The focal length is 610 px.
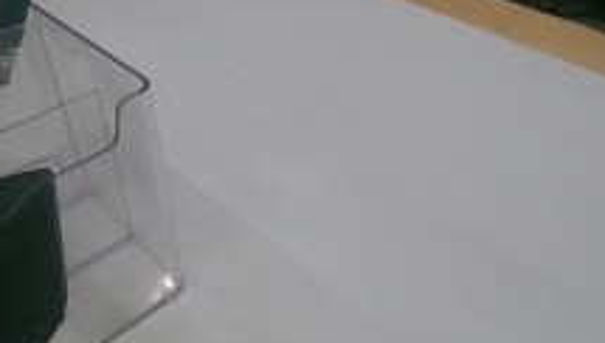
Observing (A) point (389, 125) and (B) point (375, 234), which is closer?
(B) point (375, 234)

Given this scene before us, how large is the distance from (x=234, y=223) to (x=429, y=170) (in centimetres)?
10.6

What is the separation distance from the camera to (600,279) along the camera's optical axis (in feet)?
0.873

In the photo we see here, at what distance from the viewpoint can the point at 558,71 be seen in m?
0.399

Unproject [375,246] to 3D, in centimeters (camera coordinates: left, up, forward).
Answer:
(-3.3, -3.4, 28.0)

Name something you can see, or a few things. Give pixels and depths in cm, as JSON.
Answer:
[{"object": "black pen", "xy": [4, 29], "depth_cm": 23.8}, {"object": "holder", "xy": [35, 153], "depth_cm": 21.7}]

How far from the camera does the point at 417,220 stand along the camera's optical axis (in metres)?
0.293

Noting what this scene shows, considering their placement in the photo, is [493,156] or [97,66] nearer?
[97,66]

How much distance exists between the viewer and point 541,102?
370mm

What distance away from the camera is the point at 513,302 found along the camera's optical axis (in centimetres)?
25.7

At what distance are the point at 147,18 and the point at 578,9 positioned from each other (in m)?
1.917

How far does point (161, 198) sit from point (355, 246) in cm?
9.7

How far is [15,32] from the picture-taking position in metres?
0.238

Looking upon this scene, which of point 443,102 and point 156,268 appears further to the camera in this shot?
point 443,102

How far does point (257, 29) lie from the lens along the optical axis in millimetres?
440

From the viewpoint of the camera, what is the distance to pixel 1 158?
20.8 centimetres

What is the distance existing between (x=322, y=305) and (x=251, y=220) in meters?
0.058

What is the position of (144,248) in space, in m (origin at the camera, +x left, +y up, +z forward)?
(0.059, -0.029, 0.230)
